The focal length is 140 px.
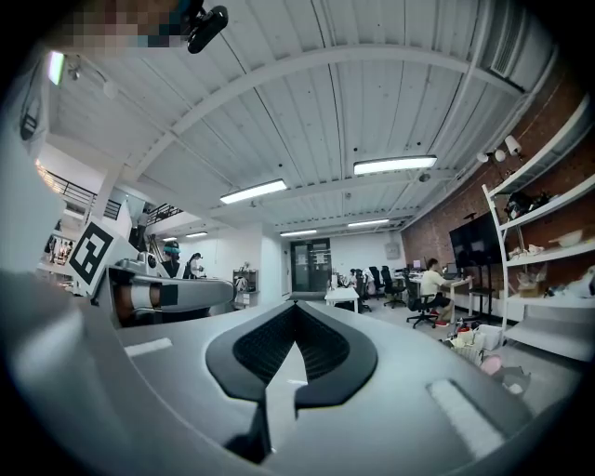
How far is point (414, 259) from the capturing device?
3941 mm

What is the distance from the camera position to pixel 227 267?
4239mm

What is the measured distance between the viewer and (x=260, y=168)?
2137 mm

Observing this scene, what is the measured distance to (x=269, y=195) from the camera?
2.846 metres

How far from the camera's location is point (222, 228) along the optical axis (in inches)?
184.74

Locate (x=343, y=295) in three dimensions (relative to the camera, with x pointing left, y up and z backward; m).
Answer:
(-0.876, -1.191, -2.500)

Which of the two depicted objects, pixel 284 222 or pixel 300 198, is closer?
pixel 300 198

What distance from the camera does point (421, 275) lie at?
2.826m

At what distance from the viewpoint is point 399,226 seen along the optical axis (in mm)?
4782

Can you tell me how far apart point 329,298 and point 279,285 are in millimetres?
2930

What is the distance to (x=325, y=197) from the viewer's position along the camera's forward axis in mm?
3148

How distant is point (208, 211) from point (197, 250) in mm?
2439

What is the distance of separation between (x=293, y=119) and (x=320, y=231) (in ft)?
13.048

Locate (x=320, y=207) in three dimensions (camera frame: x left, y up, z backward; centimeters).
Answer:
(-59.3, 68.4, -366.7)

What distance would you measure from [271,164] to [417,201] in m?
3.936

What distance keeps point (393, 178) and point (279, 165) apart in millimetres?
2024

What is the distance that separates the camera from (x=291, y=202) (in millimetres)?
3319

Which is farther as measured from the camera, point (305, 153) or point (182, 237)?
point (182, 237)

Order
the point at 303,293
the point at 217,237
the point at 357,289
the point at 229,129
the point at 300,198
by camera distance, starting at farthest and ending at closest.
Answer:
the point at 303,293 → the point at 217,237 → the point at 300,198 → the point at 357,289 → the point at 229,129

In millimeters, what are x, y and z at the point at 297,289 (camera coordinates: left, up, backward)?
(2, -2354, -5621)

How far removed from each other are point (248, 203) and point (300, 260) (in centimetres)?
359.7

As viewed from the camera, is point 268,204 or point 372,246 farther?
point 372,246

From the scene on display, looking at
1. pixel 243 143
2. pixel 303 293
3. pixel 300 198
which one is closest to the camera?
pixel 243 143
